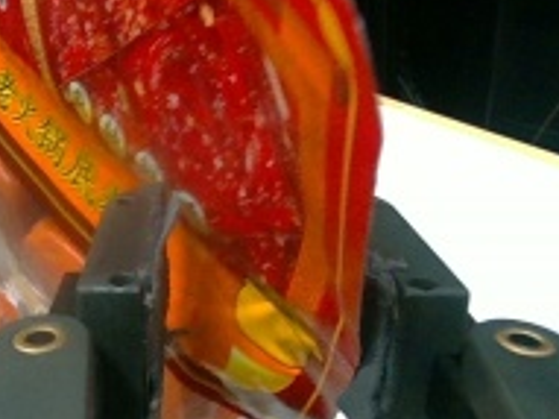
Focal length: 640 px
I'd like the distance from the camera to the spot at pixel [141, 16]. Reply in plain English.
The camera is 10.9 centimeters from the spot at pixel [141, 16].
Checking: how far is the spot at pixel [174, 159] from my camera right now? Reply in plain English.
Somewhere near 10.1 centimeters.
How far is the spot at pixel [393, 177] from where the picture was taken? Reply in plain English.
Roughly 55.2 centimeters.
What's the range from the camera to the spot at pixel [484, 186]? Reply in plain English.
Somewhere near 53.0 centimeters.
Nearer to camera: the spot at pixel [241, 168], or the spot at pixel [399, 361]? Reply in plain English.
The spot at pixel [399, 361], by the look of it.
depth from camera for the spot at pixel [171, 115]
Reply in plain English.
Around 11.3 centimeters.
